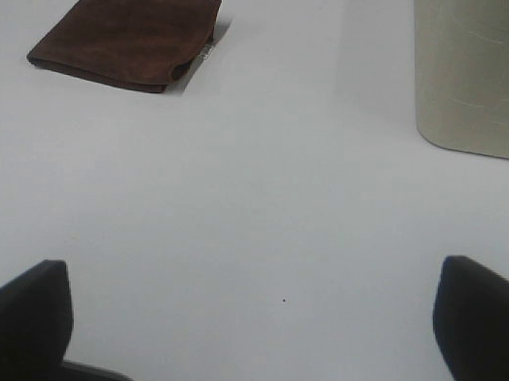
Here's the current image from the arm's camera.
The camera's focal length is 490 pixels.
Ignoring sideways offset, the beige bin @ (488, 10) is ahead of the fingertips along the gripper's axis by 10.7 in.
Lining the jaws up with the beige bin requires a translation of 7.0 in to the right and 2.0 in up.
